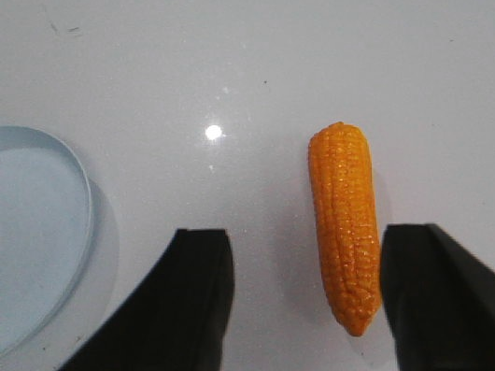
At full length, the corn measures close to 5 inches.
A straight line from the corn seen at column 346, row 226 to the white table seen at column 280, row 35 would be 8 inches long.
